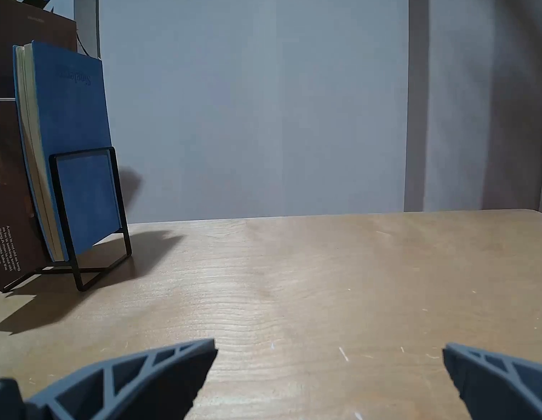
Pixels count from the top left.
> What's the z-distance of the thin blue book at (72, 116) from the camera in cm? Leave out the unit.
40.1
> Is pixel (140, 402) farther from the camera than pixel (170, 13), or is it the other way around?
pixel (170, 13)
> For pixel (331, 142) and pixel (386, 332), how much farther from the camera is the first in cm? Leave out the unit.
114.7
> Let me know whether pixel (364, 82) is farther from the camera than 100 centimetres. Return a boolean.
true
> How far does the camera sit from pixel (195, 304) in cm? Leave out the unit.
32.4
